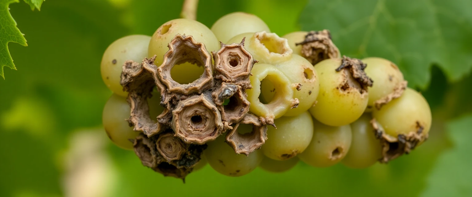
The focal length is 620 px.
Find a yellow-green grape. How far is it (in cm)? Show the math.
Pixel: (187, 30)
Edge pixels: (158, 66), (204, 25)
Size in the image = √((204 - 158)² + (66 - 25)²) = 62 px
Actual size ≈ 1.6 cm
Depth = focal length · actual size / size in the image = 620 · 1.6 / 62 = 16.0 cm
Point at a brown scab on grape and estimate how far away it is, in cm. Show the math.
Pixel: (318, 46)
Edge pixels: (295, 44), (339, 50)
Size in the image = √((339 - 295)² + (50 - 44)²) = 44 px
Actual size ≈ 1.3 cm
Depth = focal length · actual size / size in the image = 620 · 1.3 / 44 = 18.3 cm
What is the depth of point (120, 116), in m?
0.18
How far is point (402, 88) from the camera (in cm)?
18.4
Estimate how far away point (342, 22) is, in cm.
22.6
